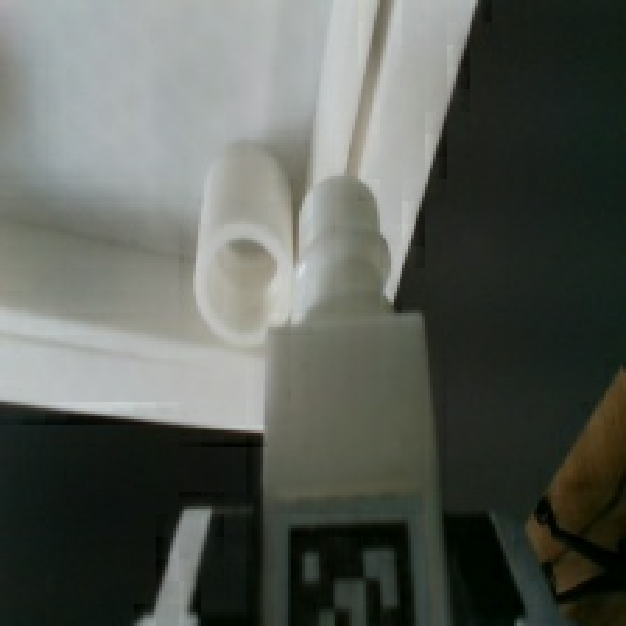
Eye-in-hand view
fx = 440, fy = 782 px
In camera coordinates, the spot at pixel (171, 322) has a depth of 15.8 centimeters.
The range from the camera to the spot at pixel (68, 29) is 13.4 centimeters.
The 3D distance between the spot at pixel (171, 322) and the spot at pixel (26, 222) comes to 5.8 centimeters.
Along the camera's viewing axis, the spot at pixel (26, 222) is 16.1 centimeters out.
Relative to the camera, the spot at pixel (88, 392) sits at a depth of 16.1 centimeters.
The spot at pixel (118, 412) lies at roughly 16.6 centimeters from the camera.
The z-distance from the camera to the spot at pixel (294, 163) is 15.9 centimeters.
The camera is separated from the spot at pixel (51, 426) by 20.9 centimeters.
